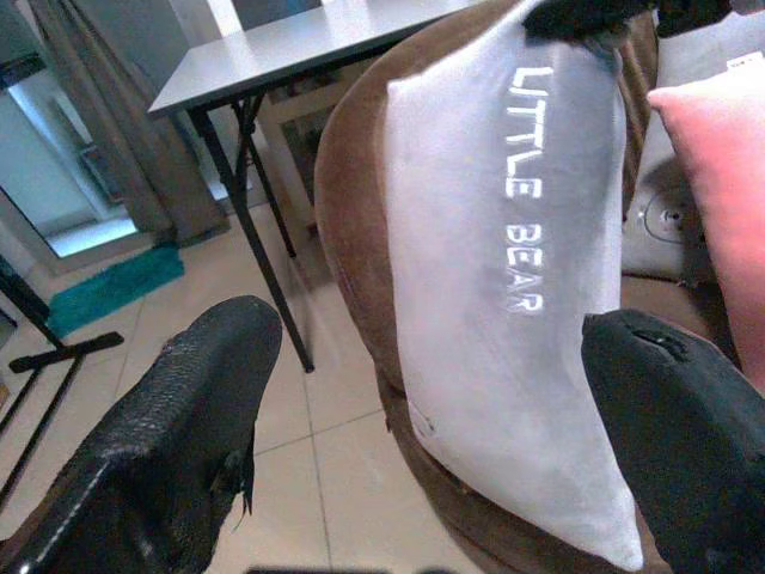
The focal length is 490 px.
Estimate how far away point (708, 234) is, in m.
0.517
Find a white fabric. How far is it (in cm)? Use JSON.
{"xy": [506, 136], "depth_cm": 32.0}
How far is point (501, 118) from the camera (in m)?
0.319
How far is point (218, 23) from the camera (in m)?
1.295
